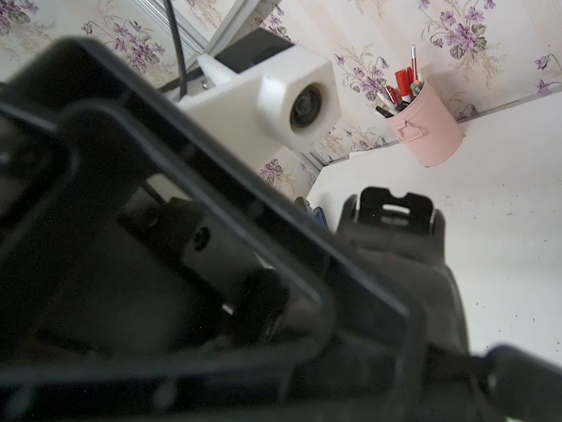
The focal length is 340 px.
The camera is separated from point column 518, row 119 by 424 mm.
Measured in 3D, the distance from point column 484, row 33 to point column 518, row 119 is 133 mm.
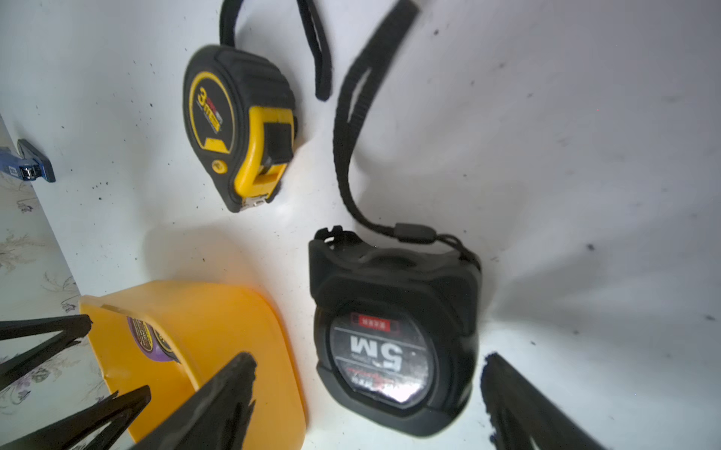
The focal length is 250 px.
The camera is separated from point column 144, row 335 by 262 mm.
Measured in 3D, the distance from point column 403, row 397 to point column 288, row 44 is 162 mm.
